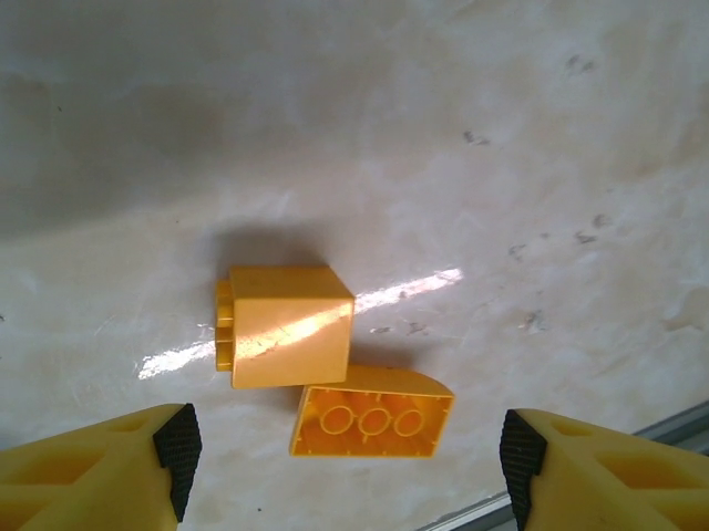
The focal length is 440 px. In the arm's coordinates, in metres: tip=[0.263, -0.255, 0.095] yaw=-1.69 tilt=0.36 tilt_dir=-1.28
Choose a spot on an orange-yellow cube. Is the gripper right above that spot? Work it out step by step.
Orange-yellow cube: pixel (284, 318)
Where the gripper would land: (299, 331)
Gap right in the picture ≈ -0.004 m
Gap up in the picture ≈ 0.006 m
Picture right, in the arm's axes = (cos(yaw), sin(yaw)) = (cos(-1.69), sin(-1.69)) = (-0.119, -0.993)
Picture up, in the arm's axes = (-sin(yaw), cos(yaw)) = (0.993, -0.119)
Move = gap right * picture right + gap up * picture up = -0.004 * (-0.119, -0.993) + 0.006 * (0.993, -0.119) = (0.006, 0.003) m
Target = tip + move = (0.263, -0.255) + (0.006, 0.003) = (0.269, -0.252) m
Distance to move = sqrt(0.006^2 + 0.003^2) = 0.007 m
Lined up (within 0.02 m)? 0.007 < 0.02, so yes
